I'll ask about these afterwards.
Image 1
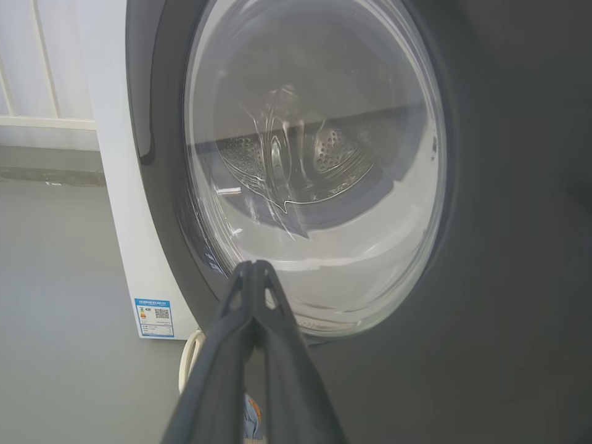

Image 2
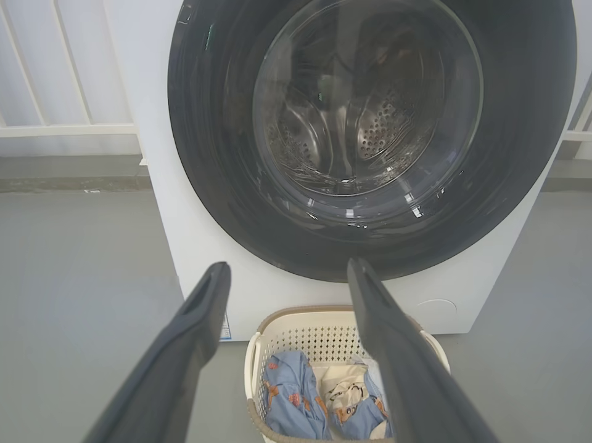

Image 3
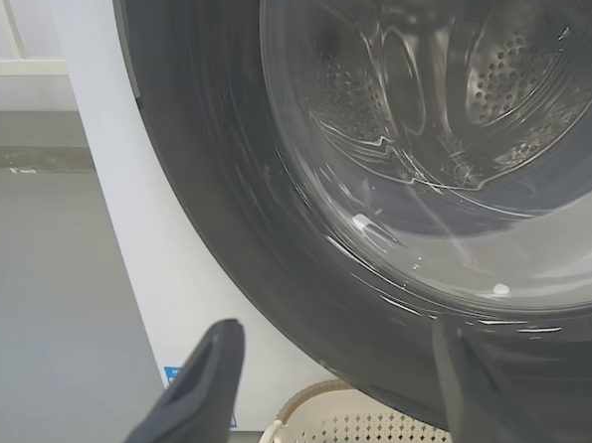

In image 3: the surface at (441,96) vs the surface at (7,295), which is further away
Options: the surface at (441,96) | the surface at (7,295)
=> the surface at (7,295)
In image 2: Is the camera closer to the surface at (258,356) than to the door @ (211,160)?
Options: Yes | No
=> No
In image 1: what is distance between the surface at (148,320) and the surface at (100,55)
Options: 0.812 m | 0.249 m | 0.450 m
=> 0.450 m
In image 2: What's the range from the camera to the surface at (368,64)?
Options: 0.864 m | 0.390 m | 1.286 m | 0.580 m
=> 0.390 m
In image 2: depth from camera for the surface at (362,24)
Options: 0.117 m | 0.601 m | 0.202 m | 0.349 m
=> 0.349 m
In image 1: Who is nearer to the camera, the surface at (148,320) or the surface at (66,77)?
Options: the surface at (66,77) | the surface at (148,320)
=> the surface at (148,320)
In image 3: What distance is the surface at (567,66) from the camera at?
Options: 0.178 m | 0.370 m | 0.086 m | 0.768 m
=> 0.370 m
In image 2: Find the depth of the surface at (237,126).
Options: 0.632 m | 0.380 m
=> 0.380 m
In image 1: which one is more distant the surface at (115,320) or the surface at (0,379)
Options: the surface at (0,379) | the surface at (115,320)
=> the surface at (115,320)
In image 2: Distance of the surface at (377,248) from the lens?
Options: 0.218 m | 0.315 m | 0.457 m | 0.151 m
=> 0.457 m
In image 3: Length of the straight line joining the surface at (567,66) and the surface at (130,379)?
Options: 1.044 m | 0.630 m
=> 0.630 m
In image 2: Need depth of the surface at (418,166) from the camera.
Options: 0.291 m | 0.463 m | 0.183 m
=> 0.463 m
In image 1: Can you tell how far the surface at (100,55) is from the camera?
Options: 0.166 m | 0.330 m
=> 0.330 m
